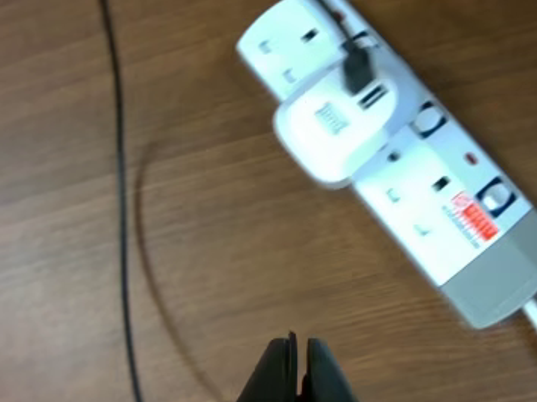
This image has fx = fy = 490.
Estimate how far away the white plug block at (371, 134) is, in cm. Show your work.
Actual size ≈ 20.6 cm
Edges: (260, 16), (528, 300)
Size in pixels = √((528 − 260)² + (300 − 16)²) = 390 px
Depth = focal length × actual size / size in pixels = 490 × 20.6 / 390 = 25.9 cm
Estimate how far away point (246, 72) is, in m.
0.30
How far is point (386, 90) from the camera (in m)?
0.23
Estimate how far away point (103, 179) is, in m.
0.30
